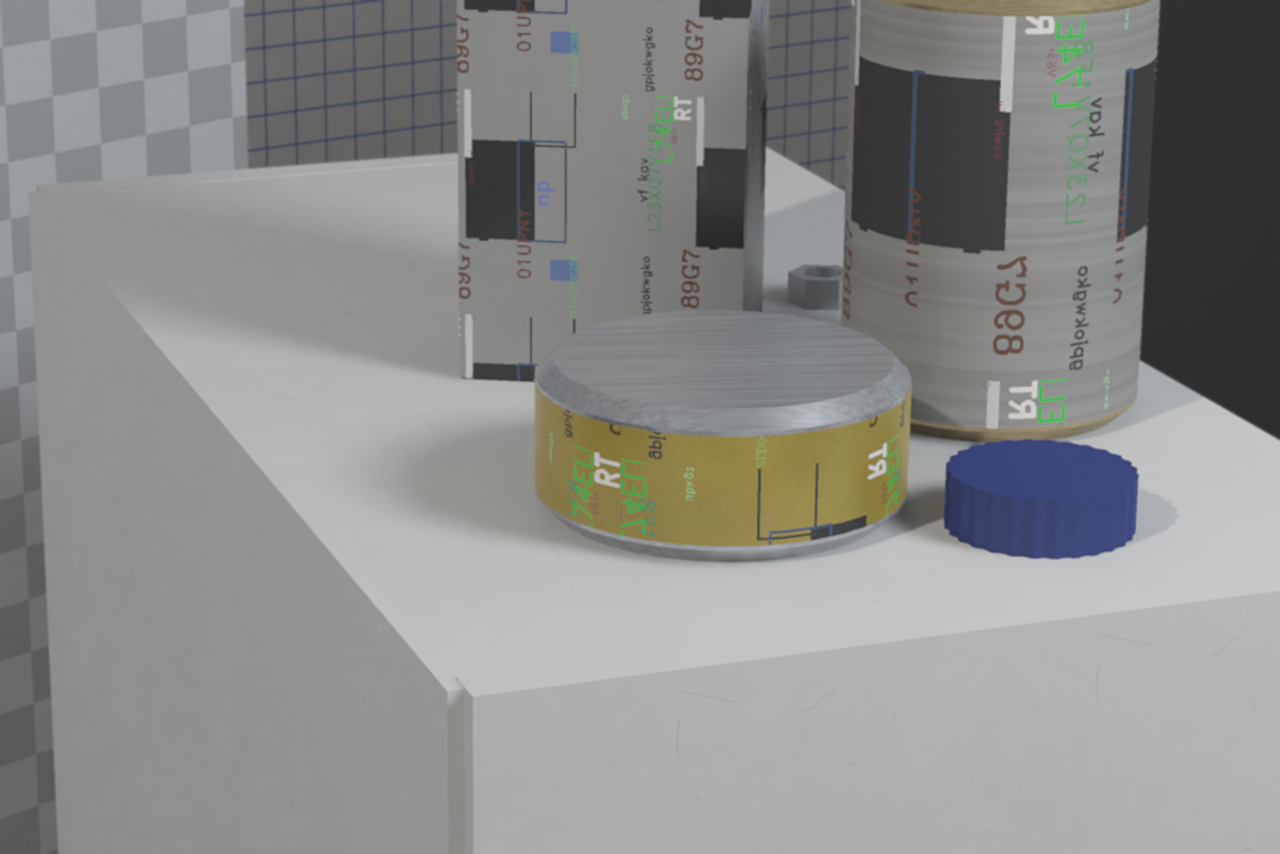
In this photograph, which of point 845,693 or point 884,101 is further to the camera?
point 884,101

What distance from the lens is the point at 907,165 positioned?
821 mm

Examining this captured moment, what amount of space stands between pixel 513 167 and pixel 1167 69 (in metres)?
1.13

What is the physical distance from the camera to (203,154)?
1.35m

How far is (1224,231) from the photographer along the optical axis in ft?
6.61

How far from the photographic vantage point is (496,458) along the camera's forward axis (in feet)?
2.70

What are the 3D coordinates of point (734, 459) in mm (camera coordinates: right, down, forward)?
(20, 7, 745)

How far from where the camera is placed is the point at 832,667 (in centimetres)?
70.7

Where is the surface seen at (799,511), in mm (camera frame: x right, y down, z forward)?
(35, 18, 752)

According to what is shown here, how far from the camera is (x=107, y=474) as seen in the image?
0.99 m

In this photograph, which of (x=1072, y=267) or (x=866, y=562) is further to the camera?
(x=1072, y=267)

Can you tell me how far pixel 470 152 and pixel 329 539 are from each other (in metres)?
0.14

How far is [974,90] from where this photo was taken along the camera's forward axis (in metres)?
0.81

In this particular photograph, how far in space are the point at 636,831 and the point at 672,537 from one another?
0.251 ft

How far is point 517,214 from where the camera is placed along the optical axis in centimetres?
86.7

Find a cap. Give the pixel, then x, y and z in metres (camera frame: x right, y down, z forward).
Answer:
[1041, 499], at (0.087, 0.016, 0.756)

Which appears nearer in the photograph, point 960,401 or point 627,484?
point 627,484

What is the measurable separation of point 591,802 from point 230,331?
0.872 ft
